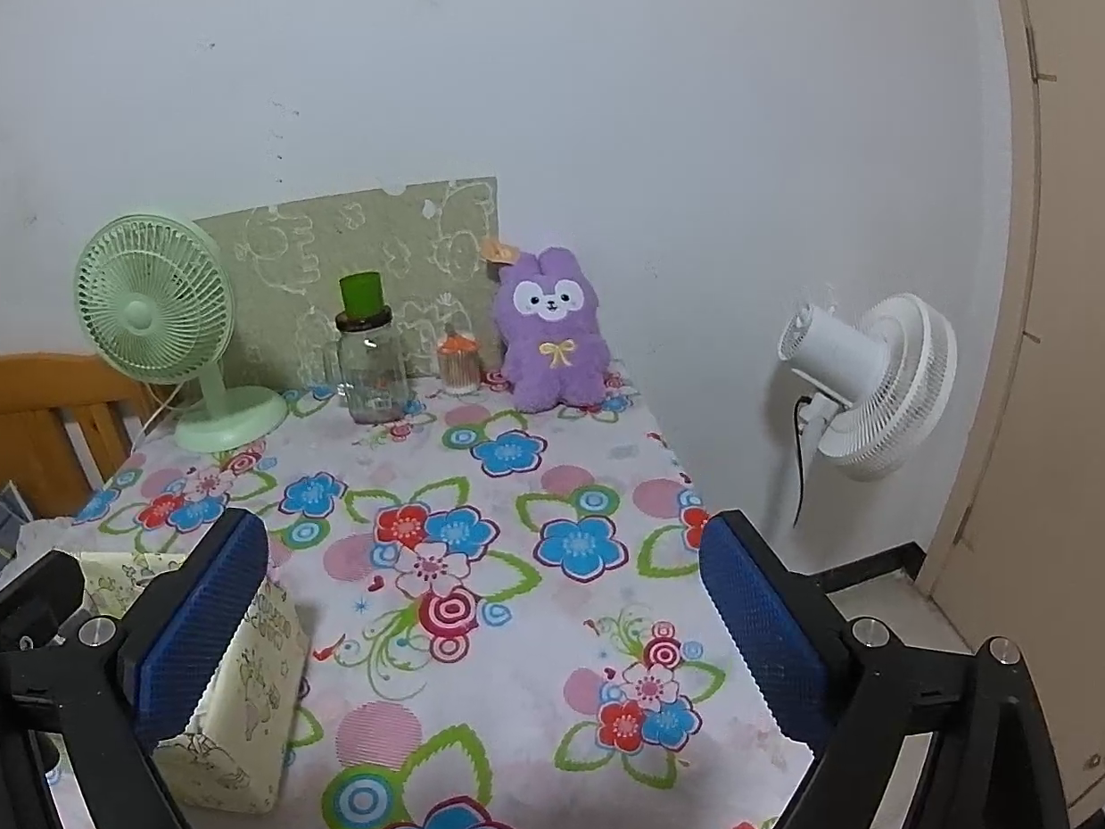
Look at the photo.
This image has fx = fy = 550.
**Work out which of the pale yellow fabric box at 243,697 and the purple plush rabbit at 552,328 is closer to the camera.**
pale yellow fabric box

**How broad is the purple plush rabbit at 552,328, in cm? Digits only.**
12.9

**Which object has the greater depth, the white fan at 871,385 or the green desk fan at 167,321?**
white fan

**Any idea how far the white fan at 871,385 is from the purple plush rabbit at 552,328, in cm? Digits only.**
47.4

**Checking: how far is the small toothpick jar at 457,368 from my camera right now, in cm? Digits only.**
74.6

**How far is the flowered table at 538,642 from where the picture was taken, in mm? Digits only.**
362

